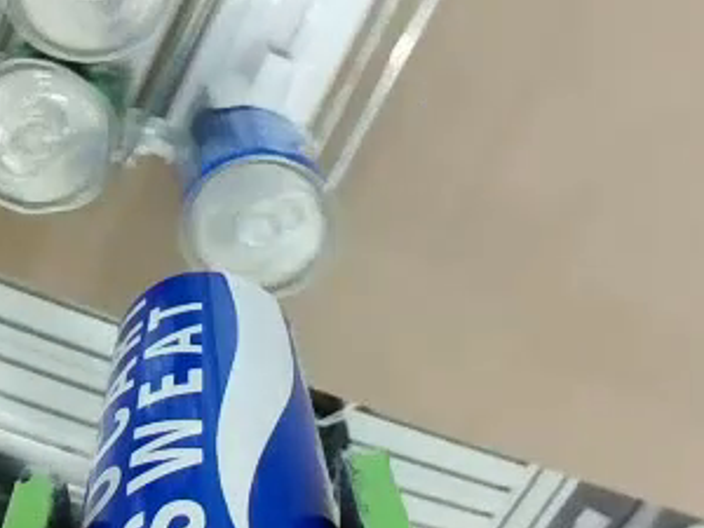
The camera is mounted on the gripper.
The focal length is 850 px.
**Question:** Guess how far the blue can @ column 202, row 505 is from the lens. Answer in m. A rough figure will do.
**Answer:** 0.12

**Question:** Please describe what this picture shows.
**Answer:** A blue and white can with the word SWEAT on it is held near green-tipped gripper fingers, with more cans seen end-on beyond it, some beside clear rails, over a plain tan surface.

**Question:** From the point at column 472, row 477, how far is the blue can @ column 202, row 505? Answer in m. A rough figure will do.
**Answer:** 0.62

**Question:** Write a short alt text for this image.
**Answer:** A gripper holds a blue and white drink can near other cans on a tan surface.

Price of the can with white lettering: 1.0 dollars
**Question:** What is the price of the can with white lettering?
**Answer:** 1.0 dollars

